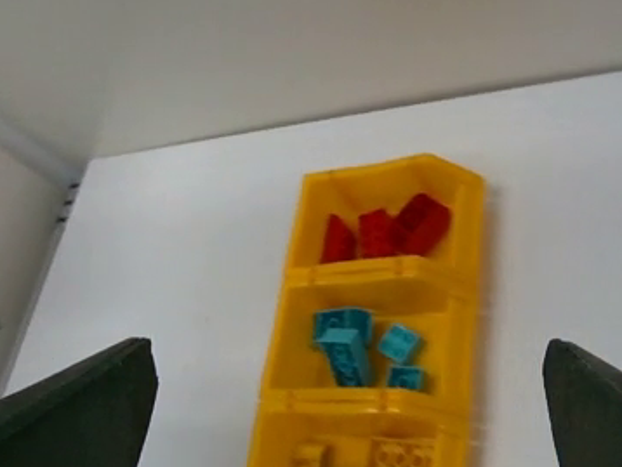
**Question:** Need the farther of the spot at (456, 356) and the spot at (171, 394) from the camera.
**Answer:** The spot at (171, 394).

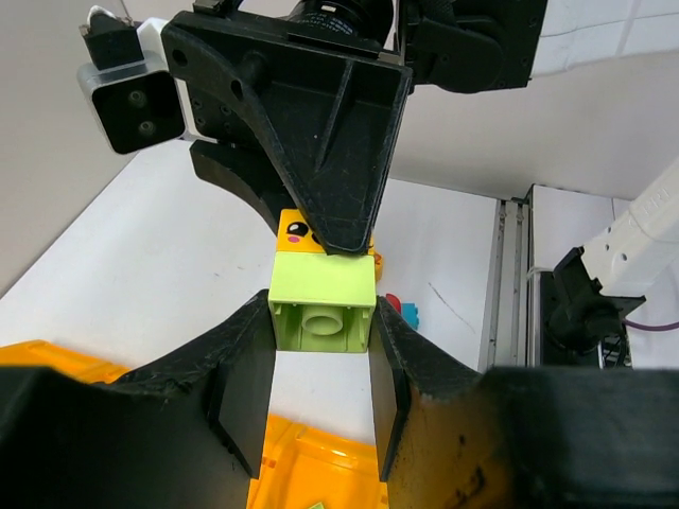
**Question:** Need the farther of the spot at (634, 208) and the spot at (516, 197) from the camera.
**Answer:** The spot at (516, 197).

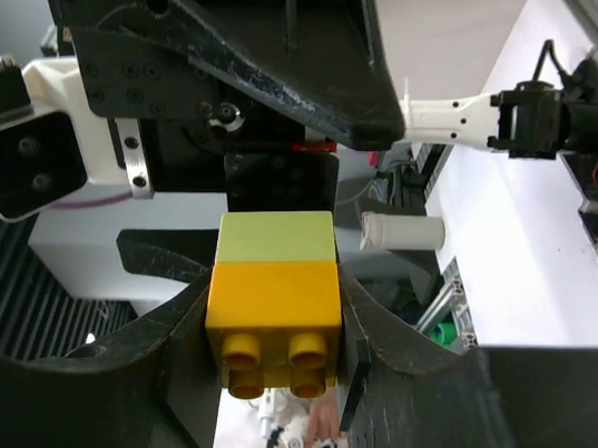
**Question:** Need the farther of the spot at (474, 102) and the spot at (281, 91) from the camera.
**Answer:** The spot at (474, 102).

